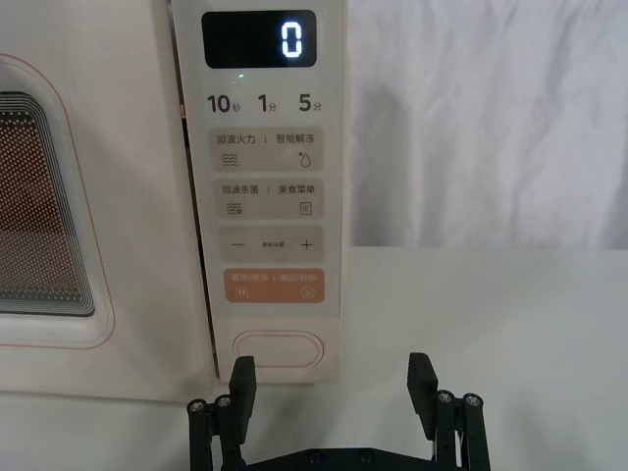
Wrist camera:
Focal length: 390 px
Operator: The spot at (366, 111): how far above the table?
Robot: Approx. 6.0 inches
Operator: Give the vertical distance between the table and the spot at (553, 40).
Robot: Approx. 9.4 inches
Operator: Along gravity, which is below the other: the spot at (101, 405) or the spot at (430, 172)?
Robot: The spot at (101, 405)
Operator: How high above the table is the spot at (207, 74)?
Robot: Approx. 8.0 inches
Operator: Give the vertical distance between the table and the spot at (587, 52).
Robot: Approx. 8.9 inches
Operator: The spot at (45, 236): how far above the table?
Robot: Approx. 4.6 inches
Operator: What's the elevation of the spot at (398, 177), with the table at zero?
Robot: Approx. 2.5 inches
